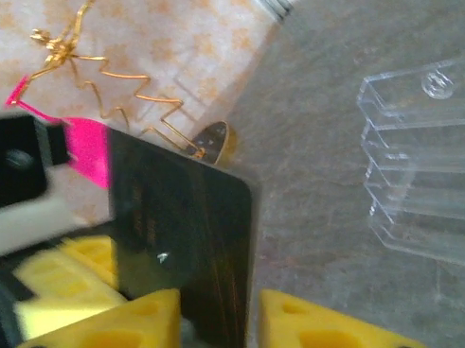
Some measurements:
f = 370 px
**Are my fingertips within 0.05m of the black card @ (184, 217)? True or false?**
True.

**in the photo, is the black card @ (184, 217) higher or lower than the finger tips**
Higher.

